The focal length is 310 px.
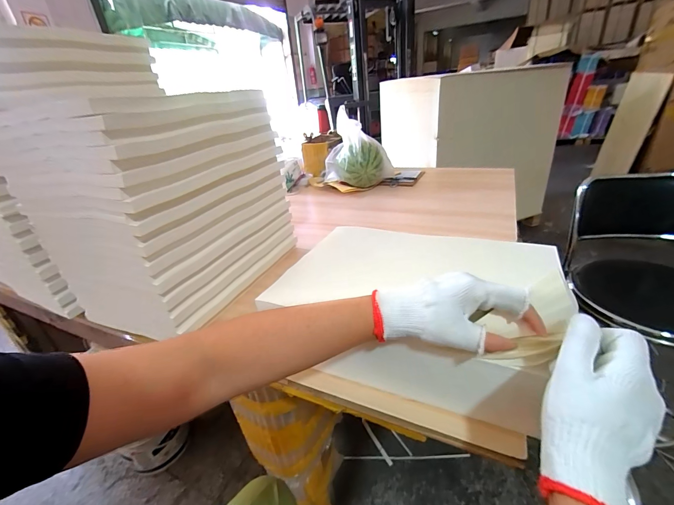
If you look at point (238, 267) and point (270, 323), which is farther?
point (238, 267)

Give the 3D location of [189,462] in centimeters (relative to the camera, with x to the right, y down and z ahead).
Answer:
(-53.4, 76.6, 113.3)

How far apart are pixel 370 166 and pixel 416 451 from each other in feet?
3.403

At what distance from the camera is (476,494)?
97.7 centimetres

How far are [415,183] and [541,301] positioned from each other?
95.2 cm

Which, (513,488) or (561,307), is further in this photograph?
(513,488)

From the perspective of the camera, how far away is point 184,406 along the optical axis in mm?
283

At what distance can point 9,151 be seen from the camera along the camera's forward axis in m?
0.449

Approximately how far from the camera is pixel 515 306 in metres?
0.282

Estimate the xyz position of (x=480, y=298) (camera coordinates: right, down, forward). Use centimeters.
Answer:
(13.6, 4.3, 29.1)

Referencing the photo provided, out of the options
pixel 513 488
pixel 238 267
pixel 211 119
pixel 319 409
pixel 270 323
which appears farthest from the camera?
pixel 513 488

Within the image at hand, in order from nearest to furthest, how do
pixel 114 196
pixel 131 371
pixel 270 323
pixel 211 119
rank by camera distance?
pixel 131 371
pixel 270 323
pixel 114 196
pixel 211 119

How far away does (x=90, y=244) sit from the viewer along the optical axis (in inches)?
19.07

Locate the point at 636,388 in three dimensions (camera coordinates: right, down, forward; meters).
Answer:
(0.216, 0.098, 0.218)

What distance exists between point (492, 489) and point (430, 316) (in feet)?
3.443

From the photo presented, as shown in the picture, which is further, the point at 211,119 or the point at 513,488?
the point at 513,488

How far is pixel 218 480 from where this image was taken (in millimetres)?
1064

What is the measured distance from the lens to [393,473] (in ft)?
3.441

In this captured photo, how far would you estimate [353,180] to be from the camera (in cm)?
113.0

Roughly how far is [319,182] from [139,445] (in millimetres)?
1110

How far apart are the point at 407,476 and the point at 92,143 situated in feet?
4.020

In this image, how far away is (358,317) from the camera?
1.044 ft

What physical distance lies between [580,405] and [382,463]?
106.0 cm
